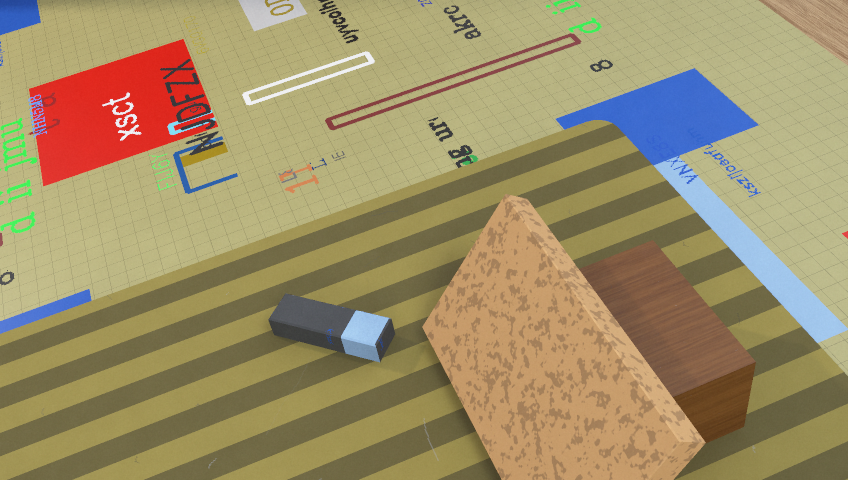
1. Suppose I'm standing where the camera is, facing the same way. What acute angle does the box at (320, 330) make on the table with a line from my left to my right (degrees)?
23°
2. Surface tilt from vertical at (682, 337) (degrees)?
90°
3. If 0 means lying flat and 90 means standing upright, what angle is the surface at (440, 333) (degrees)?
53°
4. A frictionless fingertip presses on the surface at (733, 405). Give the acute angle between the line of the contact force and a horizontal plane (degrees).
0°
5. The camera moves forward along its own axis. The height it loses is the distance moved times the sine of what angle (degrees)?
45°
